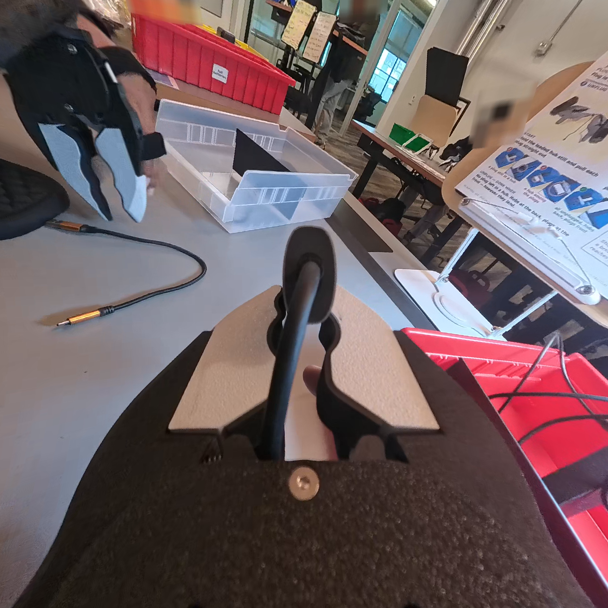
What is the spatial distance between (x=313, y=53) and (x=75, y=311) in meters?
2.985

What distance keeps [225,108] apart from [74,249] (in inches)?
24.14

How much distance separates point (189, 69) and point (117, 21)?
1.034 ft

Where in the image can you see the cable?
[184, 286]

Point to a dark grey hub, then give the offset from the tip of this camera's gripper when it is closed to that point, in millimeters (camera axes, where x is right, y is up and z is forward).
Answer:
[309,273], offset (2, 0, -72)

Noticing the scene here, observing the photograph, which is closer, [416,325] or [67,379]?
[67,379]

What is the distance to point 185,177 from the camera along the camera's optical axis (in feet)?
1.292

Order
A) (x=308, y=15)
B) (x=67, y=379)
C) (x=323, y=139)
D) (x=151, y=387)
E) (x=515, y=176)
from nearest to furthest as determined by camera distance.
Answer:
1. (x=151, y=387)
2. (x=67, y=379)
3. (x=515, y=176)
4. (x=308, y=15)
5. (x=323, y=139)

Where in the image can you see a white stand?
(418, 286)

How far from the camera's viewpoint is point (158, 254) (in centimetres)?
30.6

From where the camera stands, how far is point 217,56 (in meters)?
0.669

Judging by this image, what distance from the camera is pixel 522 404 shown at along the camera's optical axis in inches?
13.66

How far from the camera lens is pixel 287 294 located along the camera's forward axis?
0.266ft

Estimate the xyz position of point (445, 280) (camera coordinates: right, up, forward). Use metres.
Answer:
(0.285, 0.048, 0.515)

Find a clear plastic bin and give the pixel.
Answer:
(253, 167)

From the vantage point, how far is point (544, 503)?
0.180 meters

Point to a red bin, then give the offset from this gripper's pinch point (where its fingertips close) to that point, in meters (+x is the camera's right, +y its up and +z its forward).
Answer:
[532,409], offset (0.302, -0.148, 0.192)

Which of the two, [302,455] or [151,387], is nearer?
[151,387]

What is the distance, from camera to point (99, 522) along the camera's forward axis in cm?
4.7

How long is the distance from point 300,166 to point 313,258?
0.583 m

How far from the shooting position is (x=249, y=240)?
396 mm

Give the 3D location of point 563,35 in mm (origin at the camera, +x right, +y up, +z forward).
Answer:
(3157, 3261, 3103)
